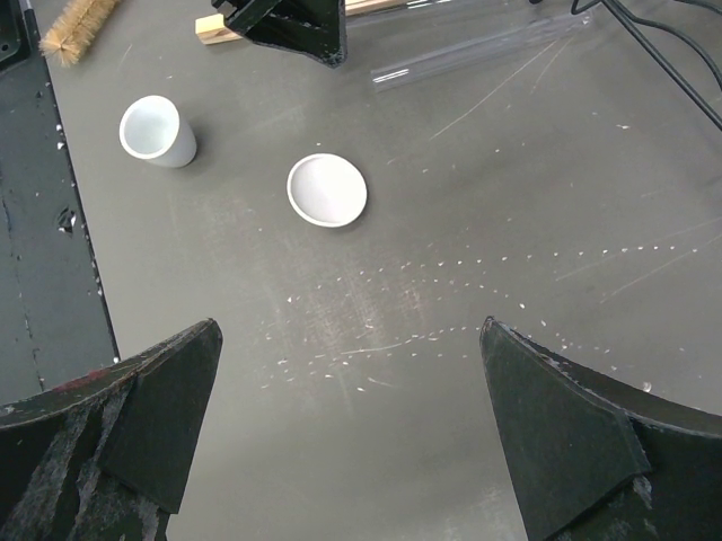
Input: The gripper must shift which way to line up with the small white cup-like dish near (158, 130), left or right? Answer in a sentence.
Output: Horizontally, the small white cup-like dish near (158, 130) is offset from the gripper to the left.
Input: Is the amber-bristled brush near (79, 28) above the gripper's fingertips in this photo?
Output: Yes.
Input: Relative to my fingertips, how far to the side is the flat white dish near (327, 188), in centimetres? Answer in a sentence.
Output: The left/right displacement of the flat white dish near (327, 188) relative to the tool tip is 1.8 centimetres left.
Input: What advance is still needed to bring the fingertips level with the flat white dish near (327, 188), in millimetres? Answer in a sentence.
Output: The gripper's remaining advance to be level with the flat white dish near (327, 188) is 154 millimetres.
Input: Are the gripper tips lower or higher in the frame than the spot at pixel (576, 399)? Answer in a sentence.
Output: In the frame, the gripper tips appear higher than the spot at pixel (576, 399).
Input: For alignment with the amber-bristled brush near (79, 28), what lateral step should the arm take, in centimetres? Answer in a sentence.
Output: Laterally, the amber-bristled brush near (79, 28) lies away from the gripper tips by 22.3 centimetres left.
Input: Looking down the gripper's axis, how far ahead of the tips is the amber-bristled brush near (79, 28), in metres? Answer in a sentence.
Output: The axial distance from the jaws to the amber-bristled brush near (79, 28) is 0.301 metres.
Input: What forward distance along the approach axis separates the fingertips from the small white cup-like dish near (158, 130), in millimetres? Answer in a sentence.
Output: The forward offset of the small white cup-like dish near (158, 130) from the gripper's fingertips along the tool axis is 195 millimetres.
